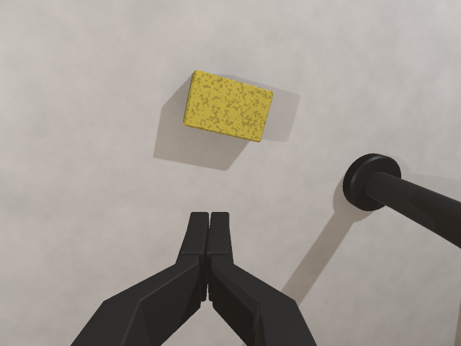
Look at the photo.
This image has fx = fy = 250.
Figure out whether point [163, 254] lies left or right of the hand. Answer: left
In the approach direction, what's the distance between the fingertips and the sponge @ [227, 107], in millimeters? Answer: ~204mm
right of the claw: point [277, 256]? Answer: yes
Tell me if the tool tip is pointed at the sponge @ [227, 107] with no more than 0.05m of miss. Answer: yes
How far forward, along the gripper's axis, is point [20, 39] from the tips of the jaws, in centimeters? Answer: ~20.6cm
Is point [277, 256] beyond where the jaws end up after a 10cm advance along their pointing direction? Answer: yes
